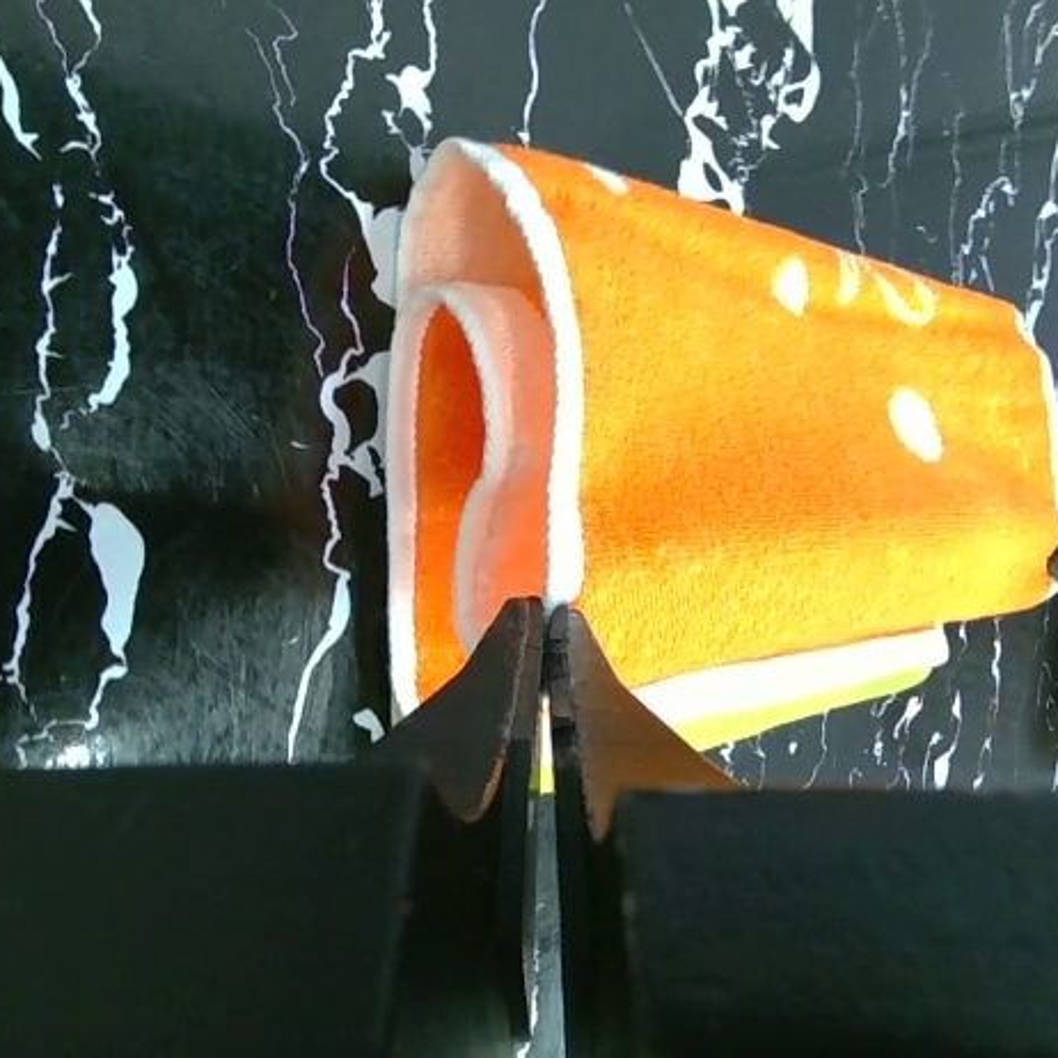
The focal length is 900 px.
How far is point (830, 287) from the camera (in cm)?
24.1
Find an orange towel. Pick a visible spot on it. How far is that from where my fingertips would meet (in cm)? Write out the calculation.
Where the fingertips would meet: at (548, 635), depth ~ 14.9 cm
Orange towel: at (711, 429), depth ~ 18.6 cm
Ahead = object depth - fingertip depth = 18.6 - 14.9 = 3.7 cm
Right of the fingertips ~ 3.3 cm
Down from the fingertips ~ -3.8 cm
Straight-line distance = sqrt(ahead**2 + right**2 + down**2) = sqrt(3.7**2 + 3.3**2 + (-3.8)**2) = 6.2 cm
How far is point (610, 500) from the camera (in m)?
0.16
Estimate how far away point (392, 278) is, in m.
0.18
